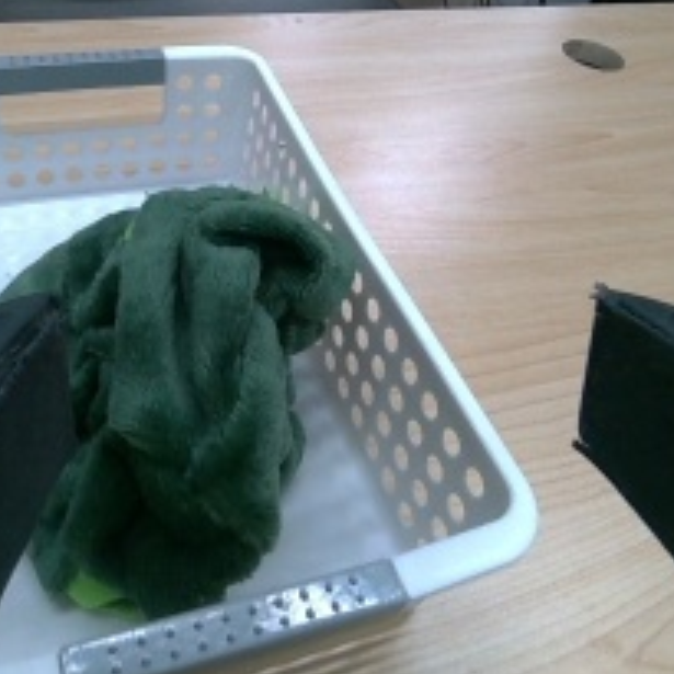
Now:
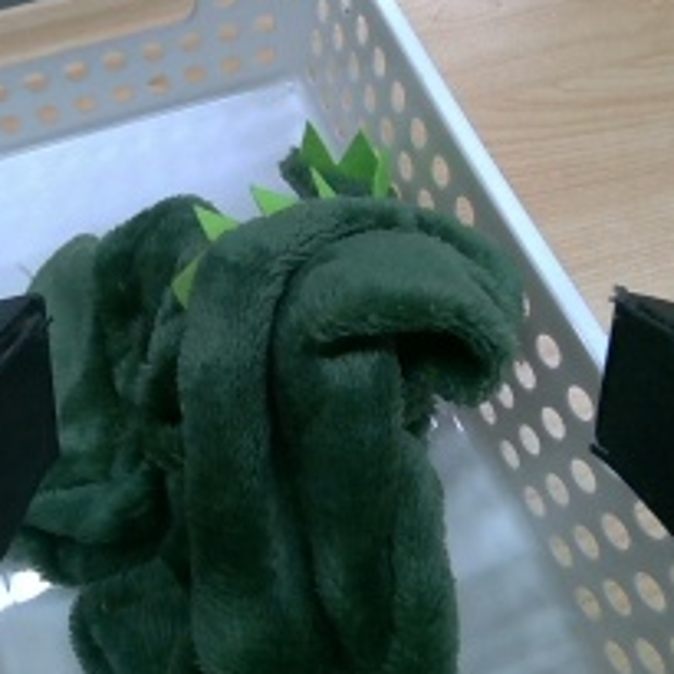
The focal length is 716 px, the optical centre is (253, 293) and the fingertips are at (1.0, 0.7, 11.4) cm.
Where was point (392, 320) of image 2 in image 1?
[255, 222]
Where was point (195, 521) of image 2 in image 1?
[120, 332]
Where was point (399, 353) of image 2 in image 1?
[260, 256]
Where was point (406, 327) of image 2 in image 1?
[263, 228]
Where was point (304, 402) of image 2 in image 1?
[197, 262]
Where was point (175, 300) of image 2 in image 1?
[124, 241]
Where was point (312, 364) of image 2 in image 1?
[205, 243]
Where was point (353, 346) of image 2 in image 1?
[232, 243]
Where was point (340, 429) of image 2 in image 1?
[216, 276]
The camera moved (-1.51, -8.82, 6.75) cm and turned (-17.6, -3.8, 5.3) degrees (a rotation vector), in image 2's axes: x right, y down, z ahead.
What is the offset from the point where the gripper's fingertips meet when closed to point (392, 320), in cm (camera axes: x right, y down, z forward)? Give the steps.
Match in image 1: (255, 222)
Lens distortion: small
Corrected for the turn = (255, 222) rotated by (17.6, 3.8, -5.3) degrees = (287, -17)
Disparity in y = -17 − 320 = -337 px
Pixels from centre = -17 − 293 = -310 px
Depth = (focal length × move down − pixels from centre × move ahead) ÷ disparity = (716 × (-8.82) − (-310) × 6.75) ÷ (-337) = (-6315.12 − (-2092.5)) ÷ (-337) = -4222.62 ÷ (-337) = 12.5 cm
Right of the camera = (x − centre x) × depth ÷ focal length = (392 − 253) × 12.5 ÷ 716 = 2.4 cm
Down from the camera = (y − centre y) × depth ÷ focal length = (320 − 293) × 12.5 ÷ 716 = 0.5 cm
Offset = (right, down, depth) − fingertips = (2.4, 0.5, 12.5) − (1.0, 0.7, 11.4) = (1.4, -0.2, 1.1) cm
Would the fingertips close on that exact spot? maybe
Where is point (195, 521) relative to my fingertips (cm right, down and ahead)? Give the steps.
Match in image 1: (120, 332)
Lens distortion: small
Corrected for the turn = (120, 332) rotated by (17.6, 3.8, -5.3) degrees = (160, 119)
Disparity in y = 119 − 521 = -402 px
Pixels from centre = 119 − 293 = -174 px
Depth = (focal length × move down − pixels from centre × move ahead) ÷ disparity = (716 × (-8.82) − (-174) × 6.75) ÷ (-402) = (-6315.12 − (-1174.5)) ÷ (-402) = -5140.62 ÷ (-402) = 12.8 cm
Right of the camera = (x − centre x) × depth ÷ focal length = (195 − 253) × 12.8 ÷ 716 = -1.0 cm
Down from the camera = (y − centre y) × depth ÷ focal length = (521 − 293) × 12.8 ÷ 716 = 4.1 cm
Offset = (right, down, depth) − fingertips = (-1.0, 4.1, 12.8) − (1.0, 0.7, 11.4) = (-2.0, 3.4, 1.4) cm
Would the fingertips close on that exact spot? no
